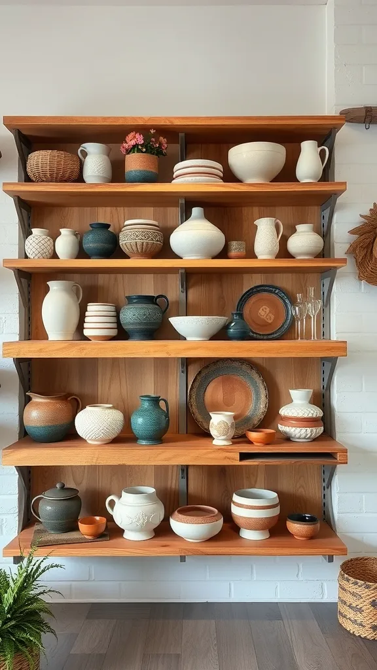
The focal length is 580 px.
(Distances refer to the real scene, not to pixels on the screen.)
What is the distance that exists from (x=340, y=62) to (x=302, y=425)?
4.83 ft

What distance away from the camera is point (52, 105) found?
245cm

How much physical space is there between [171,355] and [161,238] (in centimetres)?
48

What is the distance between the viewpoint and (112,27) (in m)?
2.46

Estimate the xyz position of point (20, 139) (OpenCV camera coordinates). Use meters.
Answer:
(-0.67, -0.78, 2.33)

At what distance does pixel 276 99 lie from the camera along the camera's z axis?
2449 millimetres

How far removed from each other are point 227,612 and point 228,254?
1451mm

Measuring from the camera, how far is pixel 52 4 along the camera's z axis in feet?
8.01

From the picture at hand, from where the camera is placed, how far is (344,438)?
2373 millimetres

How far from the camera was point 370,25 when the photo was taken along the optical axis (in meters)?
2.36

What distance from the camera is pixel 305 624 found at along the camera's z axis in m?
2.26

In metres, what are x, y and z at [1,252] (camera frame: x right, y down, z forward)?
(-0.78, -0.35, 2.44)

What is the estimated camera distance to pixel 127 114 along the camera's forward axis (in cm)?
245

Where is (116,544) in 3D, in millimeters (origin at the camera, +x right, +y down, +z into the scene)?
(-275, 797, 2209)

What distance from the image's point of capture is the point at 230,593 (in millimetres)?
2457

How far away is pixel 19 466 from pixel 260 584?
1124 mm

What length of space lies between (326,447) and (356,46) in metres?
1.61

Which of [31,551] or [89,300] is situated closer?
[31,551]

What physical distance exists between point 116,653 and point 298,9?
264cm

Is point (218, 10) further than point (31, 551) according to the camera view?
Yes
